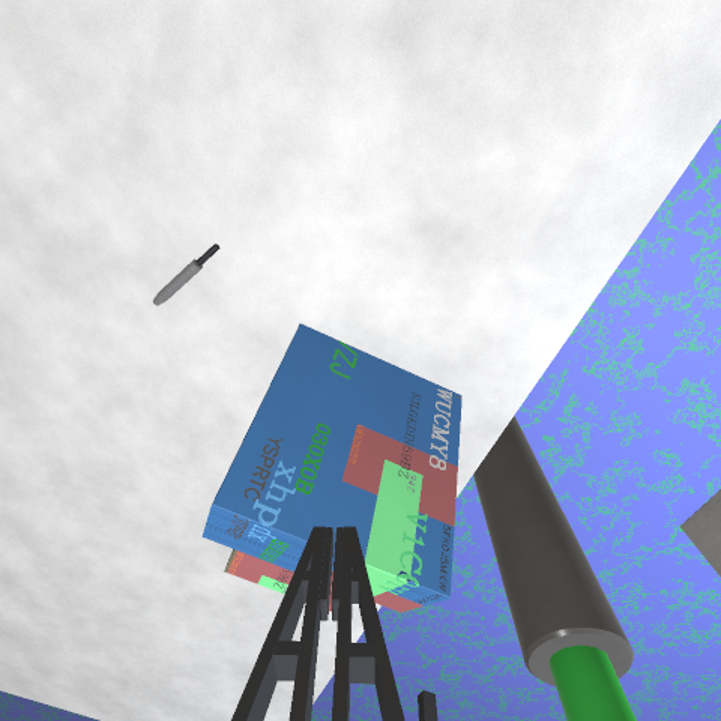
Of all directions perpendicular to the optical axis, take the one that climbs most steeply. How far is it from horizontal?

approx. 26°

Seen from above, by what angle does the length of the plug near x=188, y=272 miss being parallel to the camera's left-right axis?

approx. 37°

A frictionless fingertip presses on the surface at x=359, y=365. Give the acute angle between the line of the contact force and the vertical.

approx. 68°

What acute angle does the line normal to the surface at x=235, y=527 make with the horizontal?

approx. 68°

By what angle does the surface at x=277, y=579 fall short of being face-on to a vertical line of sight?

approx. 0°

